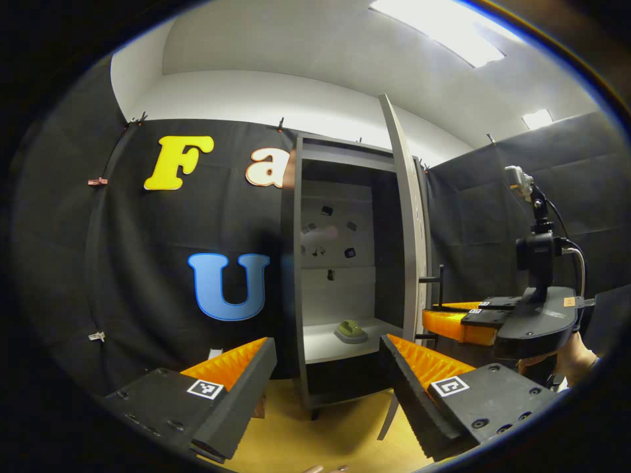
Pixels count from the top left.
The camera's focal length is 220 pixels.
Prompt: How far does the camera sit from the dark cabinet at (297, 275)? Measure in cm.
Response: 44.9 centimetres

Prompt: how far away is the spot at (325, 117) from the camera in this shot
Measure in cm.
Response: 123.5 centimetres

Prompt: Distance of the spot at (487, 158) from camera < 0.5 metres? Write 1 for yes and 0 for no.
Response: 0

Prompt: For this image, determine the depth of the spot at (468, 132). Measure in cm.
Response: 185.7 centimetres

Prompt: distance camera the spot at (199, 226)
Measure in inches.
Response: 31.3 inches

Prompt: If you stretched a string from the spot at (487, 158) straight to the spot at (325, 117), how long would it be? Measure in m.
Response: 1.156 metres

